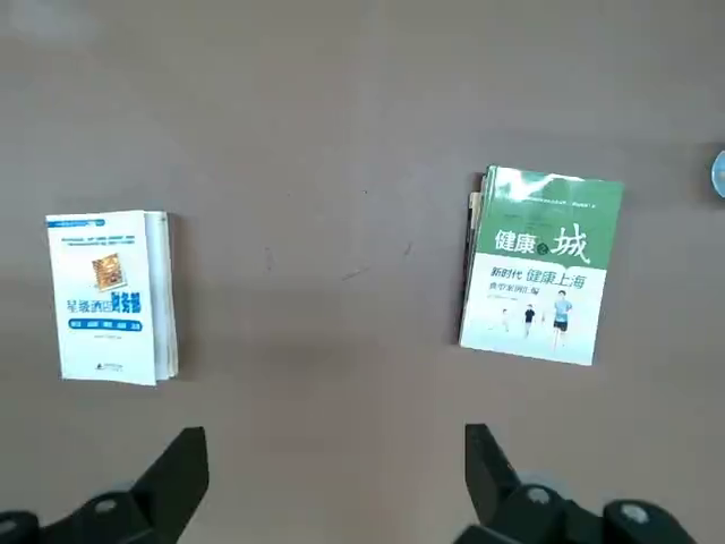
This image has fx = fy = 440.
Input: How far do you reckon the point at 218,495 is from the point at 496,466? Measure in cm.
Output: Roughly 67.1 cm.
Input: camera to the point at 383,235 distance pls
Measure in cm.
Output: Roughly 61.6 cm.
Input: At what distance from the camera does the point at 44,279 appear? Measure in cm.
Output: Roughly 64.3 cm.
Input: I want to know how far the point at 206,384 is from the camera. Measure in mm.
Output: Roughly 646 mm.
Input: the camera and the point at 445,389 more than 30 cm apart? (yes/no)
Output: Yes.
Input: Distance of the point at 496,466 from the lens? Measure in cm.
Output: Roughly 11.1 cm.
